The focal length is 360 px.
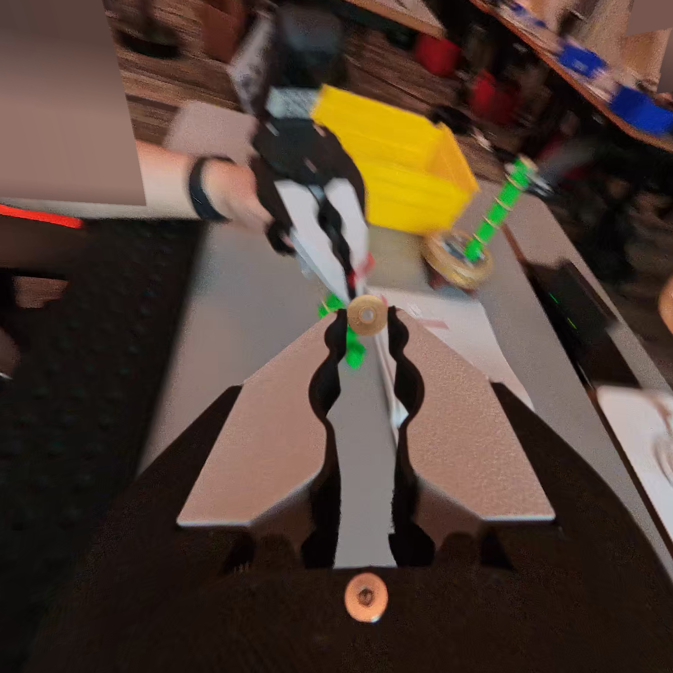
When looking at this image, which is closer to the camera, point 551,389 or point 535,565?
point 535,565

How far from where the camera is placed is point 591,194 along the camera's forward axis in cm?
261.0

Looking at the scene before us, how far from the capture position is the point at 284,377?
99mm

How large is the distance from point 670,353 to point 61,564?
257.8 centimetres

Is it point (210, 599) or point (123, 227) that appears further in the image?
point (123, 227)

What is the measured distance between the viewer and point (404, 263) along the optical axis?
535 millimetres

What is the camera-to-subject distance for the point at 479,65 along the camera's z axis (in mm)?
3591

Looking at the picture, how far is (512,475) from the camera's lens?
0.221ft

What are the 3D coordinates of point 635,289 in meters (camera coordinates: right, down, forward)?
(1.944, -0.309, 2.184)

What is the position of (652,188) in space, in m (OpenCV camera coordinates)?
(2.118, -0.994, 2.255)

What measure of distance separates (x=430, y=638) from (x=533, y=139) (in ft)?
12.223

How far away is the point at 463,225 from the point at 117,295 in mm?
545

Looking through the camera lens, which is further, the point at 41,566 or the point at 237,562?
the point at 41,566

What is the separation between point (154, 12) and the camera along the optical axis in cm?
287.4

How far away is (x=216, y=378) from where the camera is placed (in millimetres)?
351

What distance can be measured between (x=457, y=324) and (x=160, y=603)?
18.29 inches

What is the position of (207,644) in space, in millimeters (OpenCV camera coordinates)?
(-16, 39, 47)

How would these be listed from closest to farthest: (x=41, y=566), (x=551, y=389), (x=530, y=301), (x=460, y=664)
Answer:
(x=460, y=664) < (x=41, y=566) < (x=551, y=389) < (x=530, y=301)

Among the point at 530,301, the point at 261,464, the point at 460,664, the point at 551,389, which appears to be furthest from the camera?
the point at 530,301

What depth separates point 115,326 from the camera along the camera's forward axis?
13.18 inches

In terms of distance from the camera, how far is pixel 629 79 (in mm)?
1907

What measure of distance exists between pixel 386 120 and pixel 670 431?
0.644 m

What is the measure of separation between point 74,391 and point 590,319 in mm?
604
